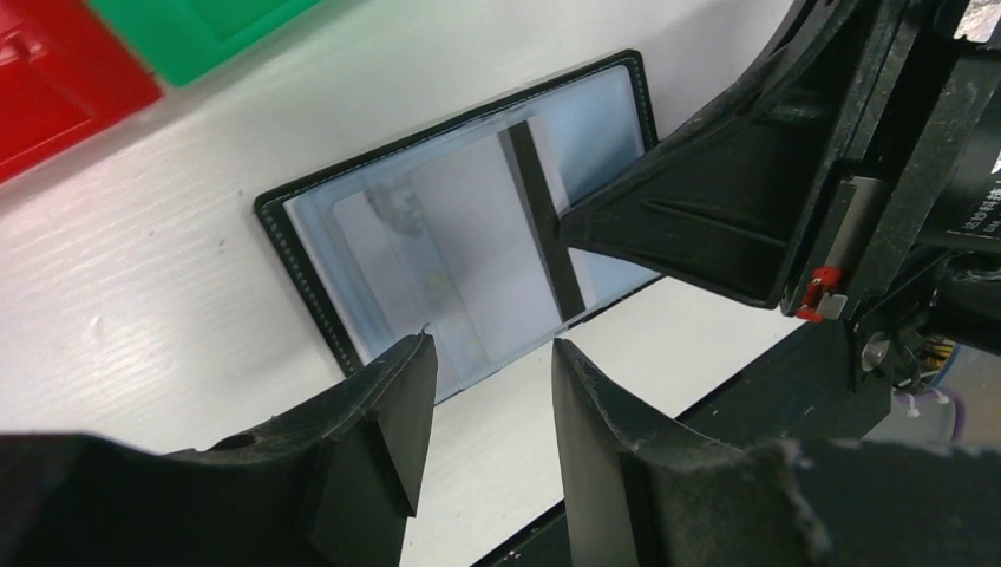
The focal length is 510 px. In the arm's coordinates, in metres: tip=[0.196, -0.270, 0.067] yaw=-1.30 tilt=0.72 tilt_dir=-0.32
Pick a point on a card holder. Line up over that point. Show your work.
Card holder: at (411, 233)
Where the gripper would land: (435, 295)
Error right in the image ≈ -0.008 m
Error up in the image ≈ 0.024 m
Image right, in the arm's axes = (cos(yaw), sin(yaw)) = (cos(-1.30), sin(-1.30)) = (0.267, -0.964)
Image up, in the arm's axes = (-sin(yaw), cos(yaw)) = (0.964, 0.267)
Move = error right · image right + error up · image up = -0.008 · (0.267, -0.964) + 0.024 · (0.964, 0.267) = (0.021, 0.014) m
Goal = tip + move = (0.196, -0.270) + (0.021, 0.014) = (0.217, -0.256) m
Distance to move = √(0.021² + 0.014²) = 0.025 m
Lined up before moving (within 0.02 m)? 0.025 ≥ 0.02, so no
